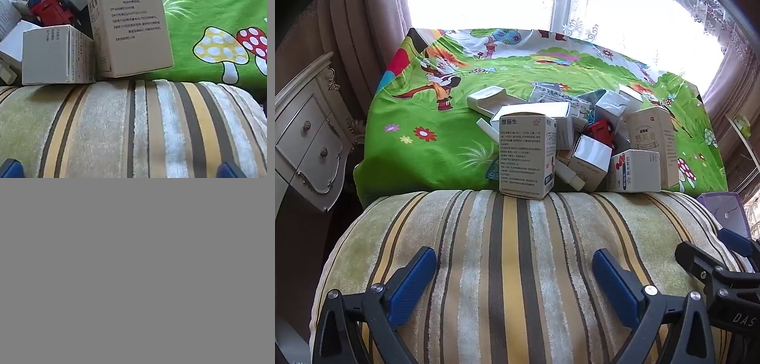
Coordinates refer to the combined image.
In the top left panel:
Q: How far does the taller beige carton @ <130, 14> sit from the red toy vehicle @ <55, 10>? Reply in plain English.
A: Estimated: 3.5in.
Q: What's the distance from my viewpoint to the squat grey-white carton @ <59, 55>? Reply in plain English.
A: Close to 6.0in.
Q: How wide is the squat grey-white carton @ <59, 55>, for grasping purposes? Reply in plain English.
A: About 1.6in across.
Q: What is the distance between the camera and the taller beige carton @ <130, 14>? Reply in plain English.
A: Its depth is about 6.4in.
